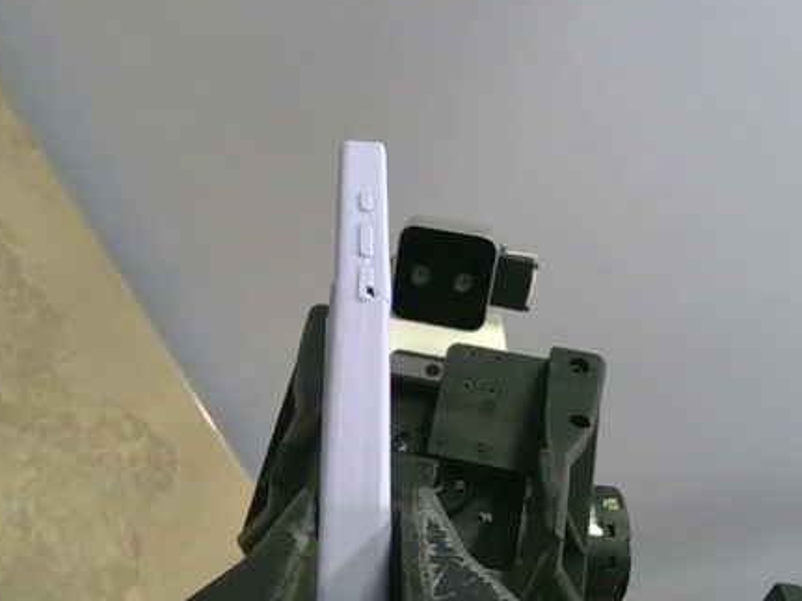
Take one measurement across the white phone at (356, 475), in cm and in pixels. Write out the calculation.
Actual span ≈ 1.1 cm
Opposite edges: (320, 475), (389, 475)
Span in the image = 389 - 320 = 69 px
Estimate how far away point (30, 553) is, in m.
0.502
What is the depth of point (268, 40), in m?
0.719
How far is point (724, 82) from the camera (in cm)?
63.6
